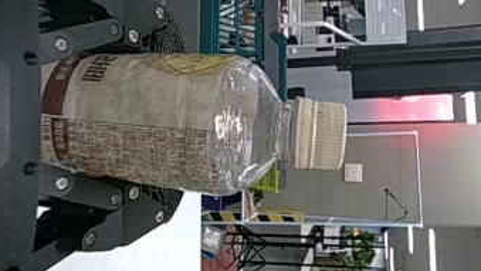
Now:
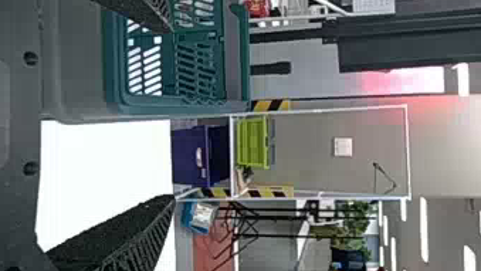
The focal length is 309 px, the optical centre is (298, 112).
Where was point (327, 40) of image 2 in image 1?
[341, 67]
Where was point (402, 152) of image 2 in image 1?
[412, 179]
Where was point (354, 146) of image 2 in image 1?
[364, 172]
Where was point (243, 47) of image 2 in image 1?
[281, 71]
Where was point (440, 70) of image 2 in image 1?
[448, 98]
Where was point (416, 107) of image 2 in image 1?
[425, 134]
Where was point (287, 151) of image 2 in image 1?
[297, 175]
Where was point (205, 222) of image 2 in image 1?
[212, 246]
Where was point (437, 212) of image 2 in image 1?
[448, 243]
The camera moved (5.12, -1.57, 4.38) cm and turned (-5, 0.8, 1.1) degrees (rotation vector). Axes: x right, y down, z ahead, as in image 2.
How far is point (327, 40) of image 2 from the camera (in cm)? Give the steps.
Same point in image 1: (341, 67)
Lens distortion: small
Without the rotation = (341, 67) rotated by (5, -0.8, -1.1) degrees = (336, 38)
Disparity in x = 336 - 327 = 9 px, too small to triangulate
Estimated depth ≈ 148.6 cm
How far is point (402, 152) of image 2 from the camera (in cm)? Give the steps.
Same point in image 1: (412, 179)
Lens distortion: small
Without the rotation = (412, 179) rotated by (5, -0.8, -1.1) degrees = (406, 149)
Disparity in x = 406 - 402 = 4 px, too small to triangulate
Estimated depth ≈ 212.2 cm
